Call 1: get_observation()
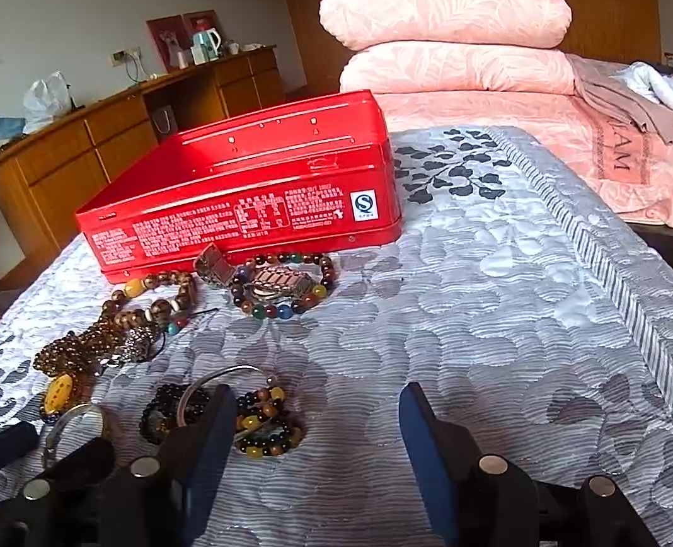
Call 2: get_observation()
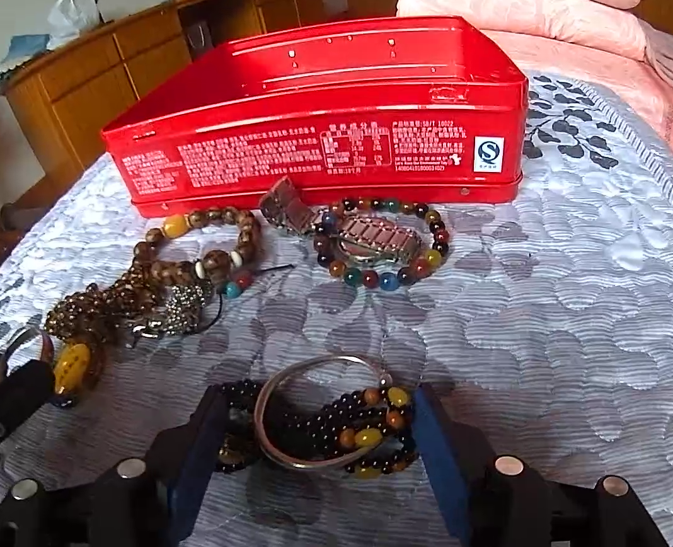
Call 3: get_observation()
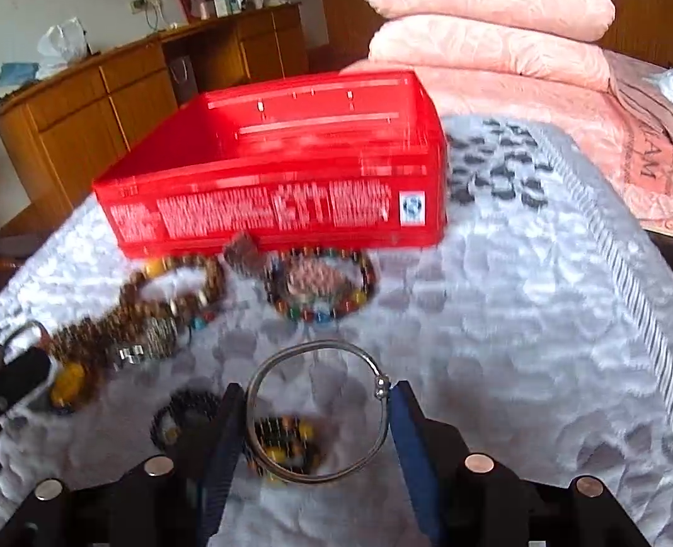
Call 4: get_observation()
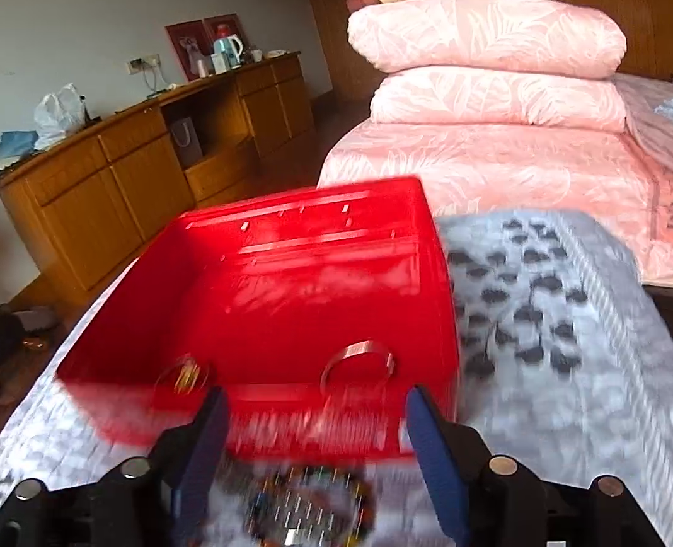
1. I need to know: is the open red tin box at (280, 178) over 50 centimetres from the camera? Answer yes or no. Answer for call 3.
No.
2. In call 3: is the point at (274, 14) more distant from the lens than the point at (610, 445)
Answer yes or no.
Yes.
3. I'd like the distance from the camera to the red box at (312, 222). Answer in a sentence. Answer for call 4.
The red box at (312, 222) sits about 36.2 centimetres away.
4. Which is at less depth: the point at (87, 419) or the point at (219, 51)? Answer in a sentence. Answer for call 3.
That would be the point at (87, 419).
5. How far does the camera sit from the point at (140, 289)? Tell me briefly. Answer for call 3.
Approximately 24.3 centimetres.
